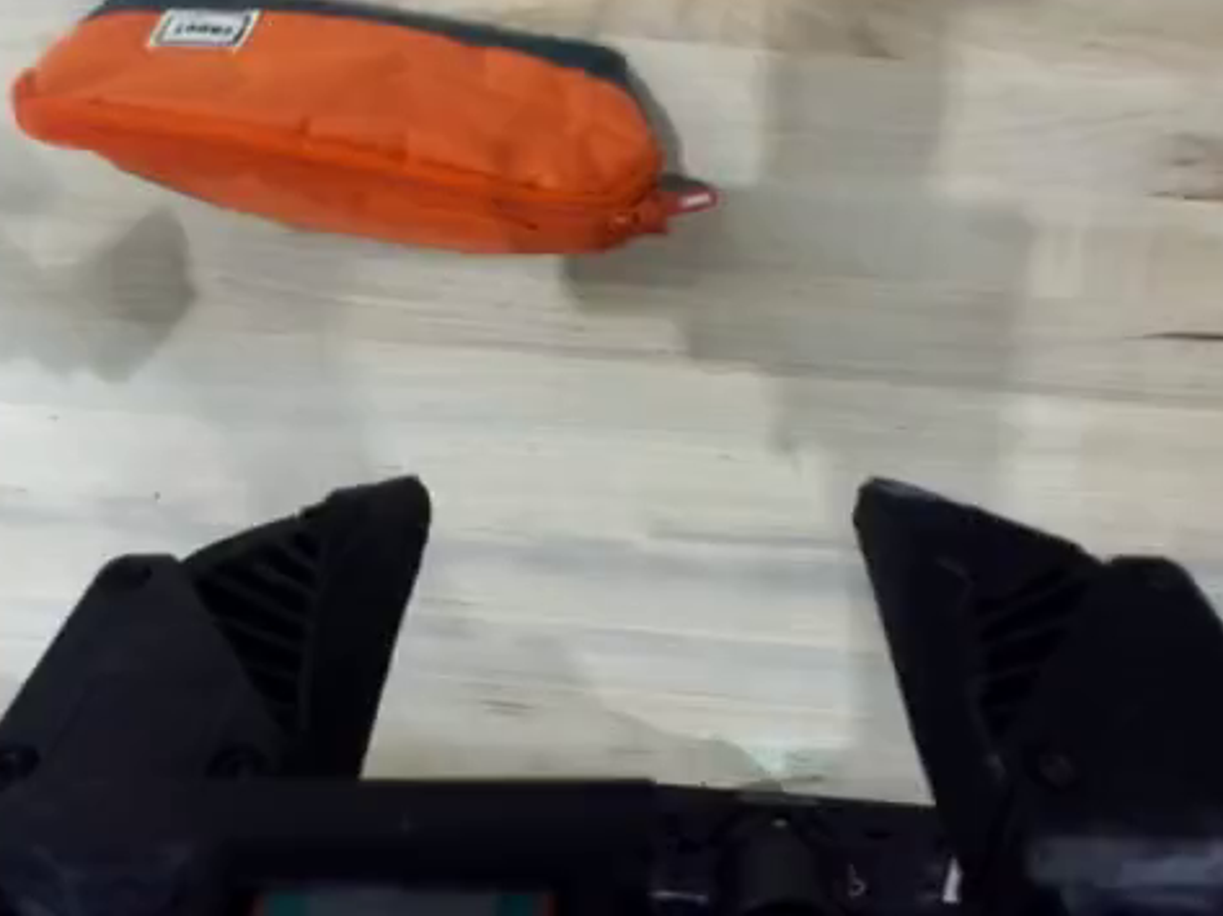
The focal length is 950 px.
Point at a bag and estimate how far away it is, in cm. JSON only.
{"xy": [352, 117], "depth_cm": 31.6}
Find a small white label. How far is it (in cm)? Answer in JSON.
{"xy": [192, 27], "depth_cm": 34.8}
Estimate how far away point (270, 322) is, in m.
0.436
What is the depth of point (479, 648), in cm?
50.1
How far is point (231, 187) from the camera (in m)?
0.336
